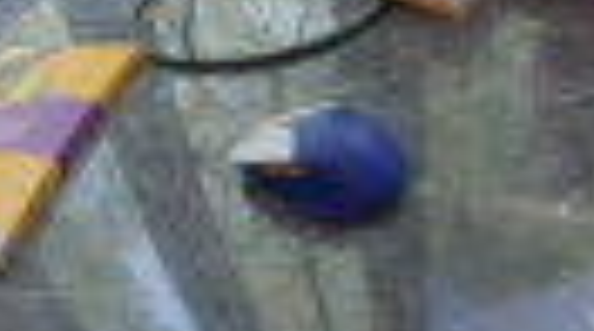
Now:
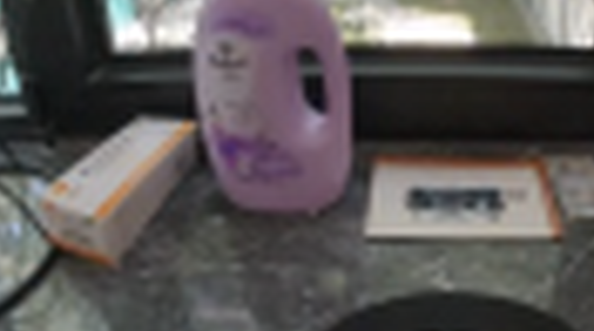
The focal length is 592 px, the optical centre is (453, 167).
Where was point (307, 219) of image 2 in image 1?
out of view
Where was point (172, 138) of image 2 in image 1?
out of view
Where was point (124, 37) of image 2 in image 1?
out of view
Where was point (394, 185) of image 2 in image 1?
out of view
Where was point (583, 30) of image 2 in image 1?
out of view
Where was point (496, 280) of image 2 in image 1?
out of view
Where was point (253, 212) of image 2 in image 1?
out of view
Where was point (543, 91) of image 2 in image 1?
out of view
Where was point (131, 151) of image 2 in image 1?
out of view
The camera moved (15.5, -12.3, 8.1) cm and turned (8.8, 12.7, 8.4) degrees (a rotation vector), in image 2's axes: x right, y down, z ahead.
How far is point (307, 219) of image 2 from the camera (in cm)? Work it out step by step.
Same point in image 1: out of view, so can't triangulate
Depth: about 48.8 cm
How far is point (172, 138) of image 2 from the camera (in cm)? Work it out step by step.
Same point in image 1: out of view, so can't triangulate
Depth: about 49.6 cm
